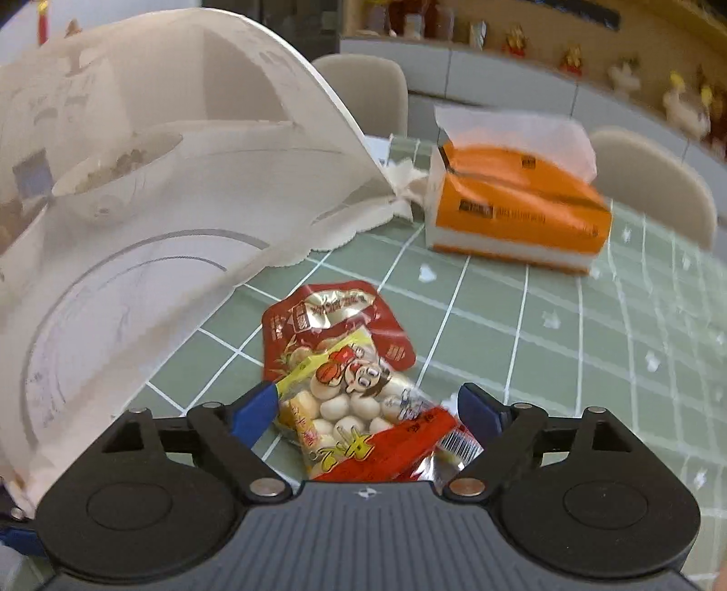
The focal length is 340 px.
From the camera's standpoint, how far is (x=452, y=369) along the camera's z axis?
0.189 metres

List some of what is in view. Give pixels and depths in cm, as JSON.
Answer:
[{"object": "orange tissue box", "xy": [514, 218], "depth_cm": 23.4}, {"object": "white tiered stand", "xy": [136, 273], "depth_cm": 23.4}, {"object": "snack packet", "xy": [355, 400], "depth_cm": 14.5}, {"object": "green checked tablecloth", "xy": [545, 364], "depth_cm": 19.4}, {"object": "red packet", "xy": [327, 323], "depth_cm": 18.7}]

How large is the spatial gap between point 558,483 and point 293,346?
0.146 meters

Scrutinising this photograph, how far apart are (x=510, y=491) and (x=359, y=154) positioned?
0.301m

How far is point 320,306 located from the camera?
199mm

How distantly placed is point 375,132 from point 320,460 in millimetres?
1024

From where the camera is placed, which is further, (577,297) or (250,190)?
(250,190)

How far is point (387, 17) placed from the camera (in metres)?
0.938

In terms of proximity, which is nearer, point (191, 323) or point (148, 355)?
point (148, 355)

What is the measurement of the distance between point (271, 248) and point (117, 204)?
0.601ft

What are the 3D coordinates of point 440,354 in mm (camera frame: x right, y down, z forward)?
(44, 28, 197)

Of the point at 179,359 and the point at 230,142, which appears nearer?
the point at 179,359

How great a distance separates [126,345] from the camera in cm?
17.4

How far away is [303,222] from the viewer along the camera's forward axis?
0.283 metres

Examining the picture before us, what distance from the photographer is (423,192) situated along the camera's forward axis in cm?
31.0

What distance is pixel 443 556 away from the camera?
3.8 cm

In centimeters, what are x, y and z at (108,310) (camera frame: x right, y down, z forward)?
(-19.5, 0.2, 20.2)

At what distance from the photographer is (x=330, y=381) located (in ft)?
0.487
